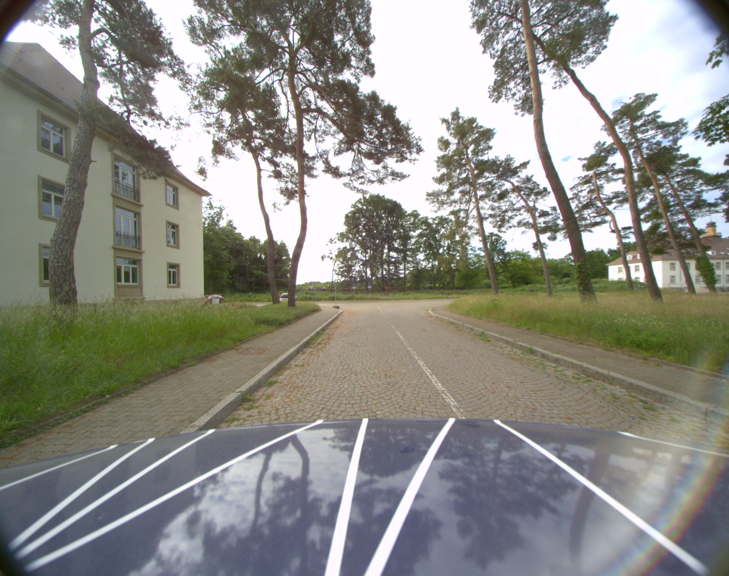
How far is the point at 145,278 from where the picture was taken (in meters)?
19.5

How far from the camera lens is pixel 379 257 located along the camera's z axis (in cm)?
7043

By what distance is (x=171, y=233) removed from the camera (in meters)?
22.3

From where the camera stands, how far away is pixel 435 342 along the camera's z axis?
8387 millimetres

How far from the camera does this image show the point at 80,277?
15.0 metres

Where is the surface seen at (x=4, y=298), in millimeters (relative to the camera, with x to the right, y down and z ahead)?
(-16825, 352, 11898)

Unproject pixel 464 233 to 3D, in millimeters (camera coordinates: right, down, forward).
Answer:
(10987, -6350, 28572)

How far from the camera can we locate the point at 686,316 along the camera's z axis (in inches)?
292

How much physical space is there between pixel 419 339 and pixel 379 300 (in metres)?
31.7

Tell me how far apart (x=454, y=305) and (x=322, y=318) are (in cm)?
1058

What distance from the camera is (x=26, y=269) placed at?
12.7 metres

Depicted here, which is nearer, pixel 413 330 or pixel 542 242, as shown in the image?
pixel 413 330

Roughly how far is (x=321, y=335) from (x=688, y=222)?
4931 centimetres

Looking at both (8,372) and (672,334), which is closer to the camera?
(8,372)

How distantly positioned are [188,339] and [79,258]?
52.0 ft

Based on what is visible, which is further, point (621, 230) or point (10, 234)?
point (621, 230)

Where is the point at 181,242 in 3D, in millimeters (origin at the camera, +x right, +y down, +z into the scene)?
(-16831, -4462, 23397)

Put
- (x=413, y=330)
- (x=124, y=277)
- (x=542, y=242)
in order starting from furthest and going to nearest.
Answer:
(x=542, y=242) → (x=124, y=277) → (x=413, y=330)

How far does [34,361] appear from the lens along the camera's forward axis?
11.1ft

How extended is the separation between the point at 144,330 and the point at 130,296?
18.3 meters

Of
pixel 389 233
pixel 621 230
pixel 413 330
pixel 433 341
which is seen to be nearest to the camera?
pixel 433 341

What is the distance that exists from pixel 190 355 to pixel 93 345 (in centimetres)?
153

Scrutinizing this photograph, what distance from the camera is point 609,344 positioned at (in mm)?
6164
